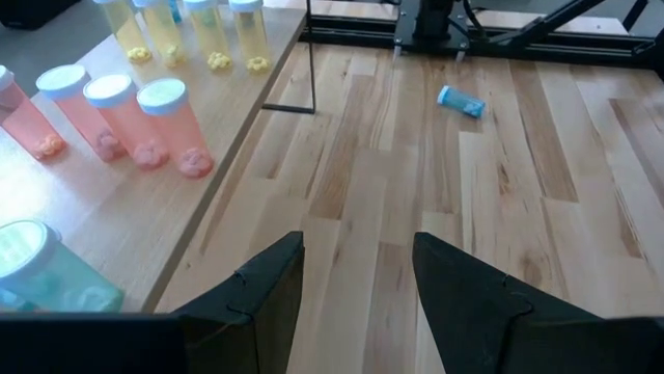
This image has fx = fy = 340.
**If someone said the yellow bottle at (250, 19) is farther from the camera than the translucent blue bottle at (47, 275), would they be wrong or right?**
right

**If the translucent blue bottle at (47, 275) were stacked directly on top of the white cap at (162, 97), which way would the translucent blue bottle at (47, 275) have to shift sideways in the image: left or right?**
right

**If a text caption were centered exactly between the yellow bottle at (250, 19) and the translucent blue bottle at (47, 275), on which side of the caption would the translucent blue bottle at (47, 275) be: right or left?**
left

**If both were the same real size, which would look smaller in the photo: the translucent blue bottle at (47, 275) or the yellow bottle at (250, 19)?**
the yellow bottle

